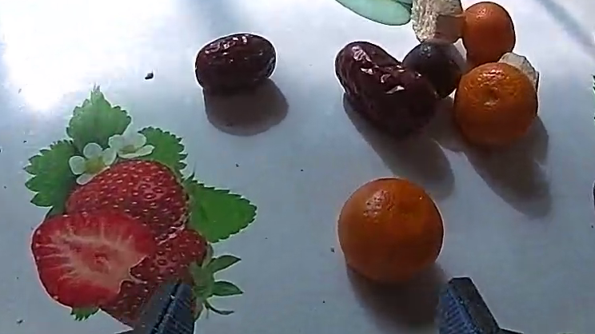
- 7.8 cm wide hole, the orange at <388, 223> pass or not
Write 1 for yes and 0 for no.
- 1
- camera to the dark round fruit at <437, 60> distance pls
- 19.5 cm
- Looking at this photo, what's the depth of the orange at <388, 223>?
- 14.2 cm
